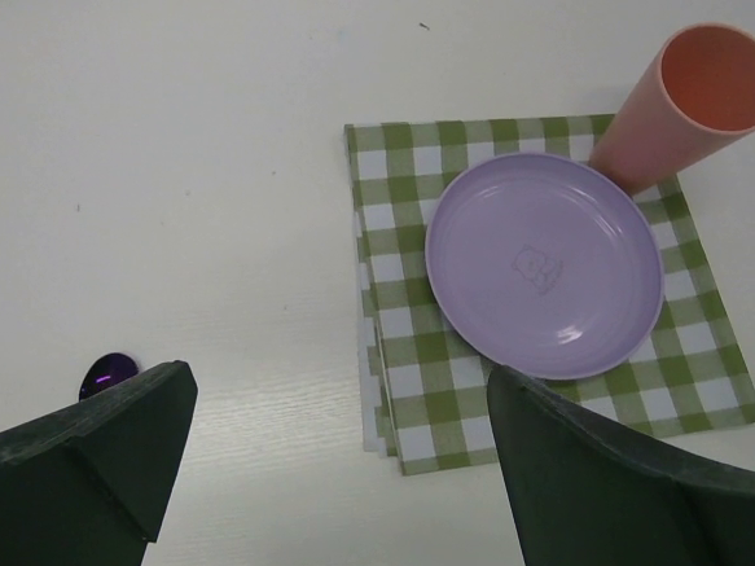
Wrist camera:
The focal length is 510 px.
the cup offset from gripper (L/R): 11 in to the right
TCP advance needed to reach the cup: 12 in
